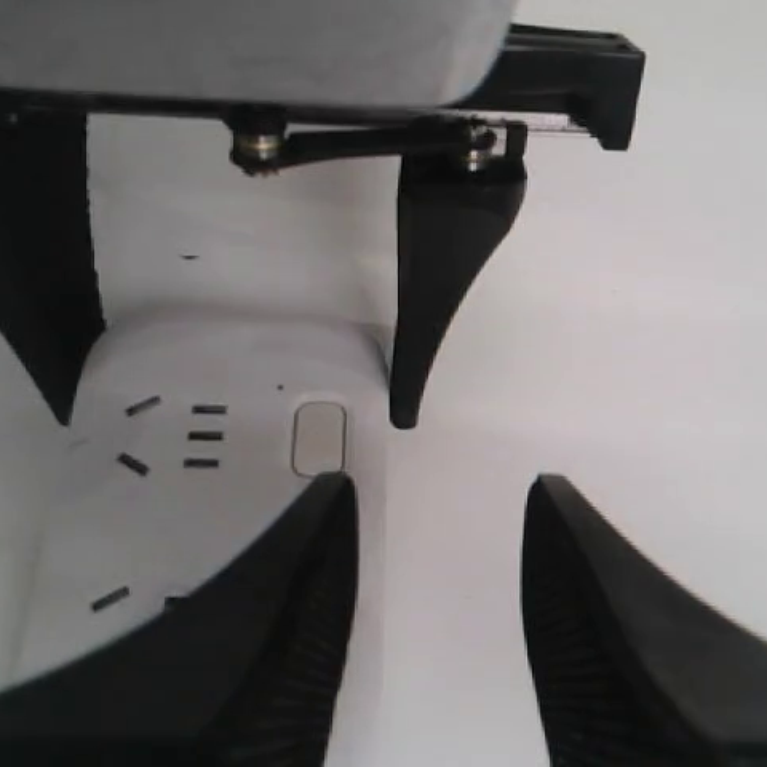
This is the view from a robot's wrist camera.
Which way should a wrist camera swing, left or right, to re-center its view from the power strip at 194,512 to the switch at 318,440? right
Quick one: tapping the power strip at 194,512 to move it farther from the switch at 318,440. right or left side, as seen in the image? right
